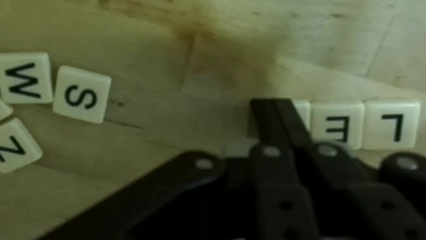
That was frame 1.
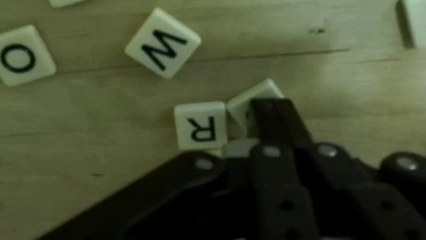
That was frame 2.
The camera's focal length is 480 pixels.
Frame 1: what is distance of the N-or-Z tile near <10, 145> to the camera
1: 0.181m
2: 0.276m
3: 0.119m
1: 0.181m
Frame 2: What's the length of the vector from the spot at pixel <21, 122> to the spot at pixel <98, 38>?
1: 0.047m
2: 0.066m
1: 0.047m
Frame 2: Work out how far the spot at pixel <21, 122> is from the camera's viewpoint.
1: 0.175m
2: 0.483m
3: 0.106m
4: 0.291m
1: 0.175m
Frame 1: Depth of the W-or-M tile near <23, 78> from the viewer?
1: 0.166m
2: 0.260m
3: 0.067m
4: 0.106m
1: 0.166m
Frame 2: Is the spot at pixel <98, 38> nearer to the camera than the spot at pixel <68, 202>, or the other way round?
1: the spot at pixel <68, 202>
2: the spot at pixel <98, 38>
2: the spot at pixel <98, 38>
